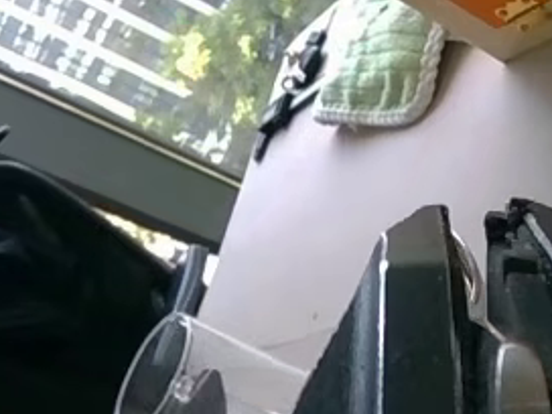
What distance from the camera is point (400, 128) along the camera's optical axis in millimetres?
567

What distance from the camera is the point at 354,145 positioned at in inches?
25.07

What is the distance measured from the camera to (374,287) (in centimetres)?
7.4

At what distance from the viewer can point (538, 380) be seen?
0.060 meters

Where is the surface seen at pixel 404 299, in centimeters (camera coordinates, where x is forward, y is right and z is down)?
(7.1, 1.2, 0.8)

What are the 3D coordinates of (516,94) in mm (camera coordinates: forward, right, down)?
(431, 134, -62)

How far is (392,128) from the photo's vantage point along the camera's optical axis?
0.580 metres

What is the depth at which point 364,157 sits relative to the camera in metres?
0.609

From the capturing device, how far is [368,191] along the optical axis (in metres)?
0.585

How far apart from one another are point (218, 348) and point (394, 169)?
233 mm

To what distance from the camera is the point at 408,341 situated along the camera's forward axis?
0.217 feet

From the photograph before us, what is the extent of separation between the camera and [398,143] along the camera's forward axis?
565mm

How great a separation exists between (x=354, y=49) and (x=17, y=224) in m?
0.470

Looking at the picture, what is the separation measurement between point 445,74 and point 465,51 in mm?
27

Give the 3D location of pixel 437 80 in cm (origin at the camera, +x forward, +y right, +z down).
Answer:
(53.6, 11.0, -8.6)
